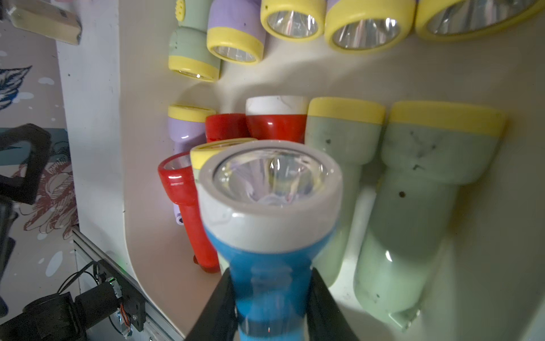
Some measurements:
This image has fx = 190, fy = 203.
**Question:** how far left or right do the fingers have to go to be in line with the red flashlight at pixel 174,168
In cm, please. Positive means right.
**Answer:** -8

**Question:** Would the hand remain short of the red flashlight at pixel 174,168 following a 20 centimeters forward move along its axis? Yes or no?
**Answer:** no

